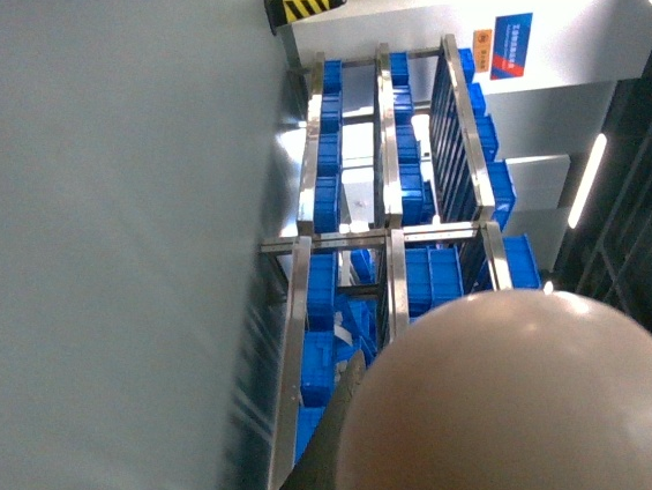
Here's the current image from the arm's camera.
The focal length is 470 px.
Distance of the spot at <512, 298> from the lens (inches)? Return JSON. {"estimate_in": 3.5}
Depth estimate for the spot at <518, 485>, please. Give it in inches. Return JSON. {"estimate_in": 2.7}
I'd like the distance from the camera to the spot at <519, 299>. Give it in inches. Return JSON. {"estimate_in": 3.5}
